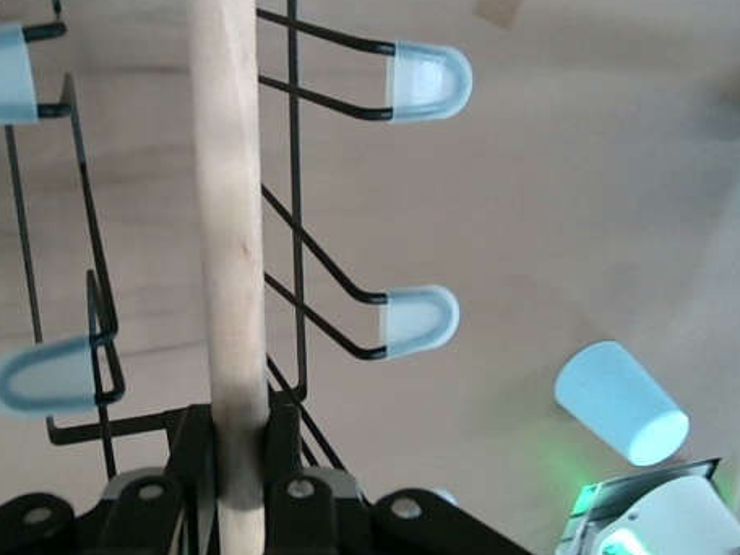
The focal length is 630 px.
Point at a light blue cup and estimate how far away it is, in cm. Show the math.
Position in the image: (604, 387)
Edges: (595, 432), (650, 377)
Apparent size = √((650 − 595)² + (432 − 377)²) = 78 px
Physical size ≈ 6.4 cm
Depth = focal length × physical size / apparent size = 630 × 6.4 / 78 = 51.7 cm
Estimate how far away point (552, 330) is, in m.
0.53
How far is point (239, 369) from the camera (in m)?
0.14
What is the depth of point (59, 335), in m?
0.38
